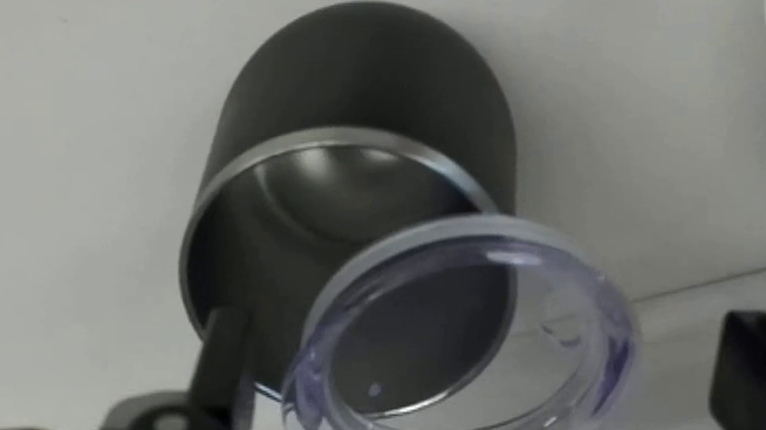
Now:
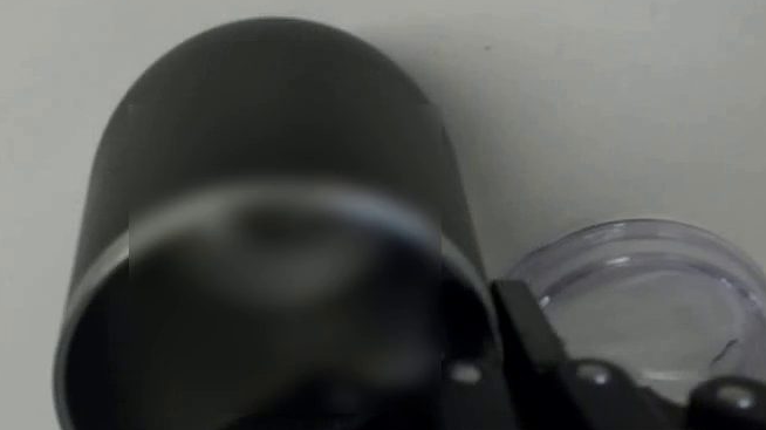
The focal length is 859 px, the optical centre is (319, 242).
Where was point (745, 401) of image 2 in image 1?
on the gripper
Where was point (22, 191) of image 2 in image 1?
out of view
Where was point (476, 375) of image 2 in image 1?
on the gripper
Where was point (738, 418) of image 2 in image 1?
on the gripper
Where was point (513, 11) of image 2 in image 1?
out of view
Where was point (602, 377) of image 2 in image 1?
on the gripper
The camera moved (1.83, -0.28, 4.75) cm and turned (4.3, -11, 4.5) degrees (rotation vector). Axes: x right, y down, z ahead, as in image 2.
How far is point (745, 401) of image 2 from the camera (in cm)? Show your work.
In image 1: it moves with the camera, so can't triangulate
Depth ≈ 11.8 cm
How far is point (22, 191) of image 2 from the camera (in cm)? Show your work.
In image 1: out of view, so can't triangulate
Depth ≈ 29.1 cm
